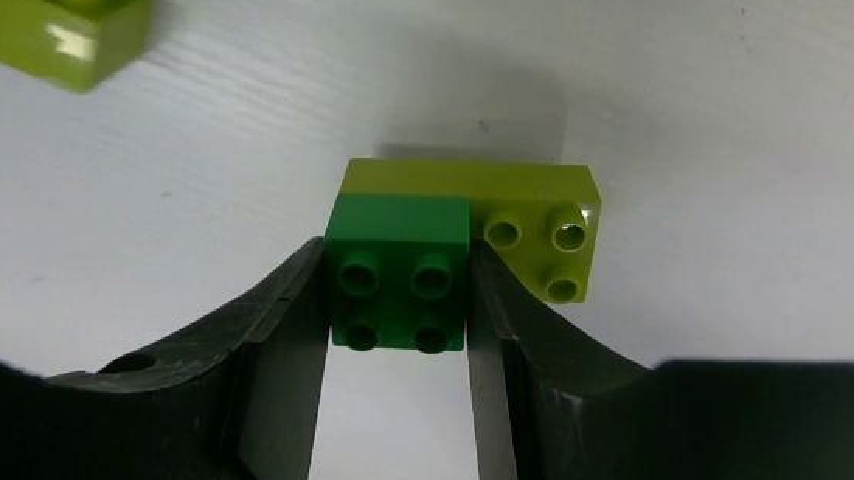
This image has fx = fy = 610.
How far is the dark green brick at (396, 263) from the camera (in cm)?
14.3
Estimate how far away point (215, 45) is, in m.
0.17
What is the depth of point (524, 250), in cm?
15.4
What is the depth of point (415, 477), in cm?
25.0
